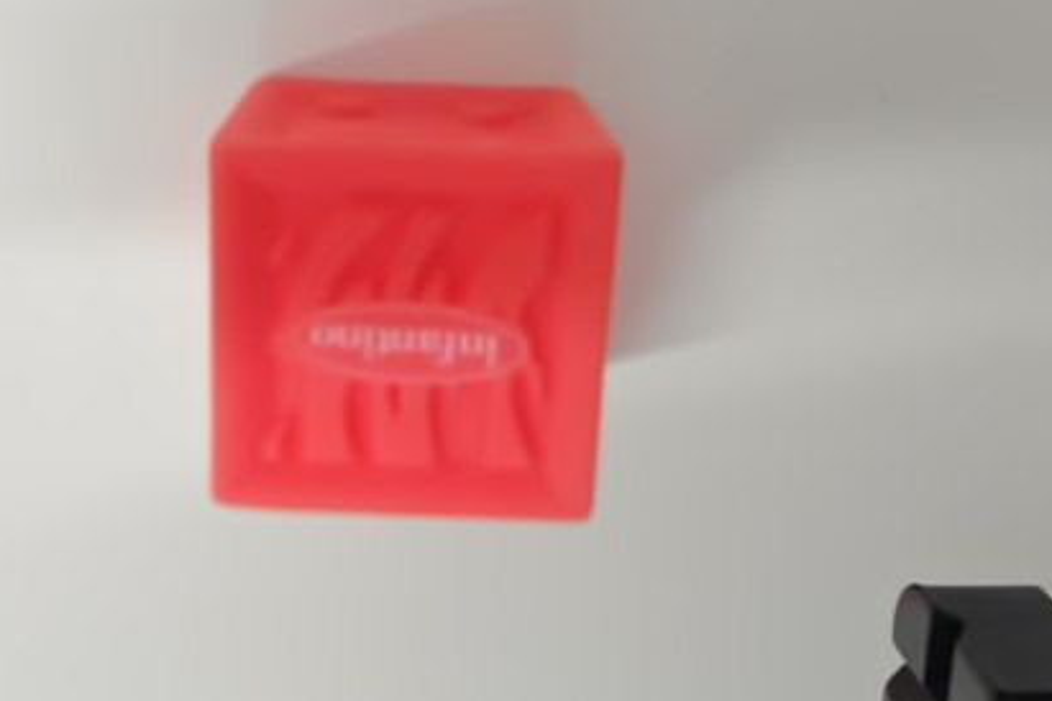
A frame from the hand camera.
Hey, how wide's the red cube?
53 mm

